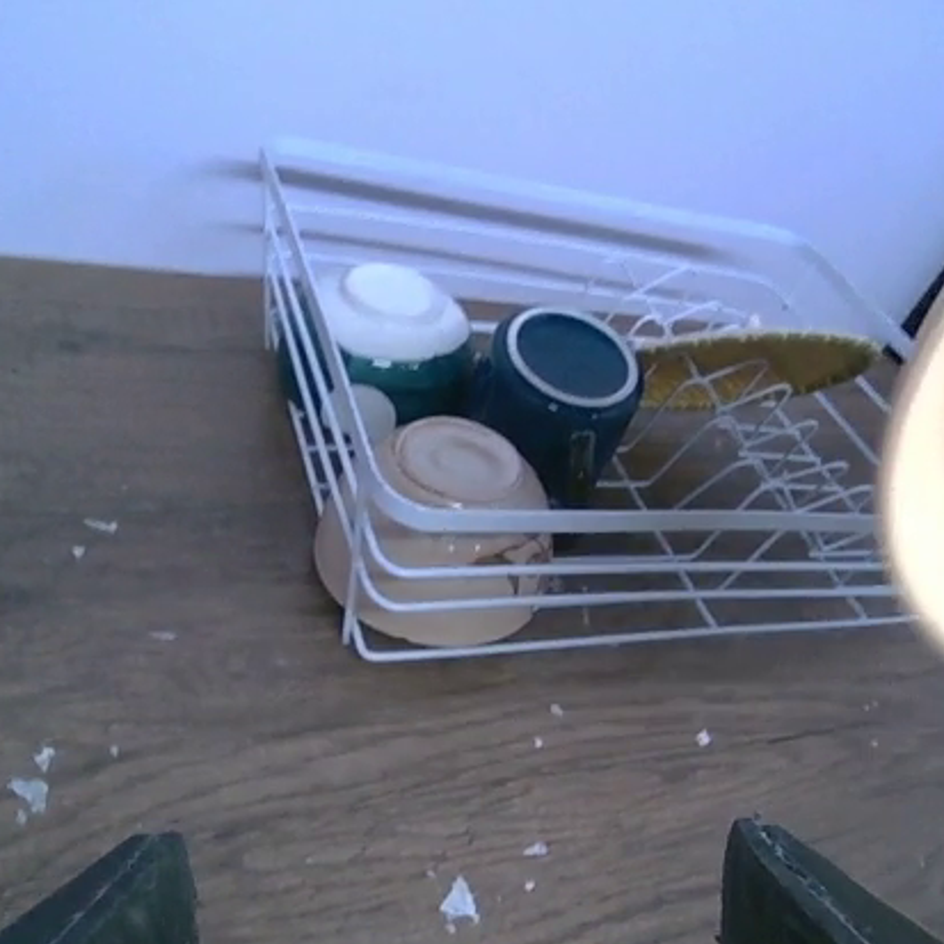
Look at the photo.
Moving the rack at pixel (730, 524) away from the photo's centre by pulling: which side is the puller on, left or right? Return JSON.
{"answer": "right"}
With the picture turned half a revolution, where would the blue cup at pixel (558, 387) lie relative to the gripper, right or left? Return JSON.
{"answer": "left"}
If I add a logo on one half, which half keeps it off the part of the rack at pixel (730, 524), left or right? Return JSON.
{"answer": "left"}
